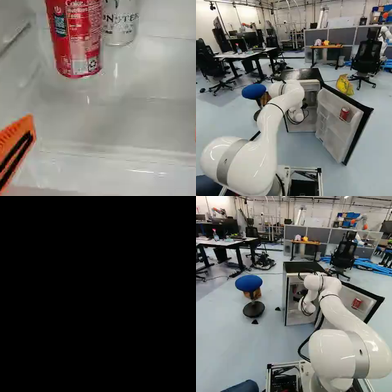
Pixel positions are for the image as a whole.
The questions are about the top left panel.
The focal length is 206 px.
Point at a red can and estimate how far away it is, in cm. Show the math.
Position in the image: (75, 25)
Edge pixels: (49, 25), (101, 25)
Size in the image = 101 − 49 = 52 px
Real size ≈ 5.1 cm
Distance from the camera = focal length × real size ÷ size in the image = 206 × 5.1 ÷ 52 = 20.2 cm
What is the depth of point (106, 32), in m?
0.278
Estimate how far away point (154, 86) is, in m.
0.414
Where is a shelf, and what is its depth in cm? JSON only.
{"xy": [131, 120], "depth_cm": 39.9}
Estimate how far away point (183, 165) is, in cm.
35.0
